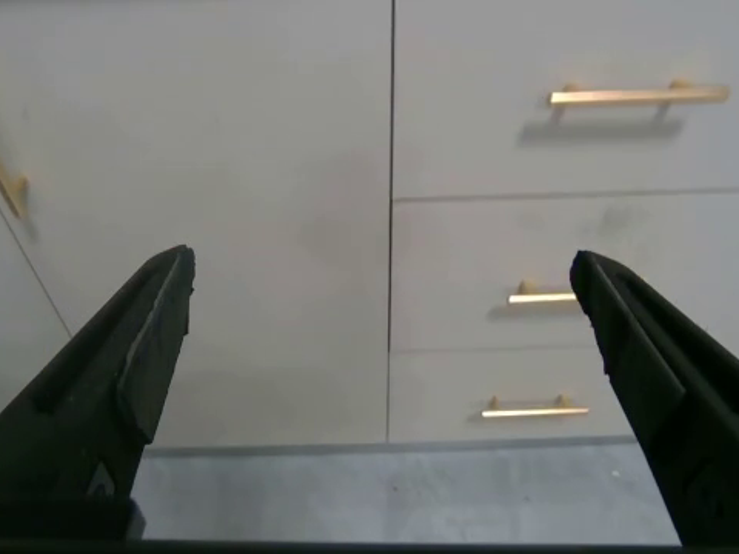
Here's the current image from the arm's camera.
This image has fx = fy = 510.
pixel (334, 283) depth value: 0.49 m.
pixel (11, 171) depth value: 0.41 m.
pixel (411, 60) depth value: 0.36 m.
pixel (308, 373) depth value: 0.57 m.
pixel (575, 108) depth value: 0.39 m.
